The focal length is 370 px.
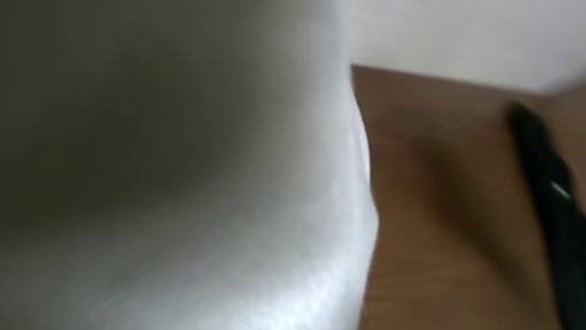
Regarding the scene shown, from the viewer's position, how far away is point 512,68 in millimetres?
781

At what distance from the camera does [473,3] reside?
50.1 centimetres

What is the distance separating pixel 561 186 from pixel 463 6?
1.910 feet

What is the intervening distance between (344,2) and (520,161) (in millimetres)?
604

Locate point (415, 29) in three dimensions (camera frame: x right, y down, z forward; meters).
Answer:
(0.170, -0.188, 0.525)

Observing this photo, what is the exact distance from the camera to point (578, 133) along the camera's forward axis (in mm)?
946

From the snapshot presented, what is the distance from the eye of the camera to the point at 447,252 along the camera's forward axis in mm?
565

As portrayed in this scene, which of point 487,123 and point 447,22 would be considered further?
point 487,123

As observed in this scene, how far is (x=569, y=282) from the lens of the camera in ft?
2.429

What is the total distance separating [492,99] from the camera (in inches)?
32.98

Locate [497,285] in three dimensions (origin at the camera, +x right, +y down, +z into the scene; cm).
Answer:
(33.7, 19.8, 61.1)

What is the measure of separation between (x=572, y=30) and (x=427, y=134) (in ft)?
1.049

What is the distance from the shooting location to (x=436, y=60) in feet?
2.114

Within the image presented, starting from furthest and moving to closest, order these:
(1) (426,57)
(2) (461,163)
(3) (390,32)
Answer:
(2) (461,163) → (1) (426,57) → (3) (390,32)

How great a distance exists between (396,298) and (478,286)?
0.190m

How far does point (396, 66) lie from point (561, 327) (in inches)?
22.18

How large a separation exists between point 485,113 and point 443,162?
237mm

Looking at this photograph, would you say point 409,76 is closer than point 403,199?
No

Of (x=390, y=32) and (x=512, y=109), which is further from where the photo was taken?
(x=512, y=109)

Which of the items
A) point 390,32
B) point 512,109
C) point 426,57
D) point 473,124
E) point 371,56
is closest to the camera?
point 390,32

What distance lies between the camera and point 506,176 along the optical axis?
754 mm

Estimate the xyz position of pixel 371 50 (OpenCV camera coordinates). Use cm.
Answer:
(11.4, -16.7, 55.2)

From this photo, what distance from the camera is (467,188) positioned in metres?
0.657
